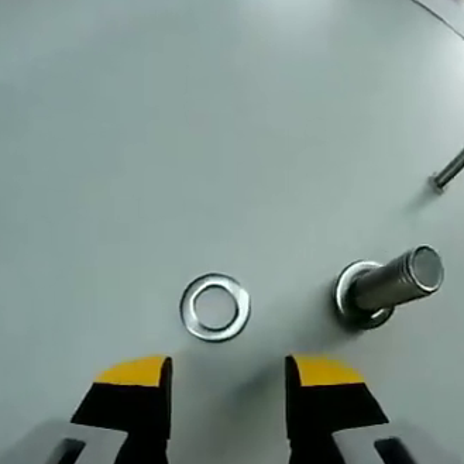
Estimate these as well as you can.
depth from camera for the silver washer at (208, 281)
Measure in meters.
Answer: 0.156 m
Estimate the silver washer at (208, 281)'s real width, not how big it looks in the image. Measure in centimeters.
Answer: 3.6 cm
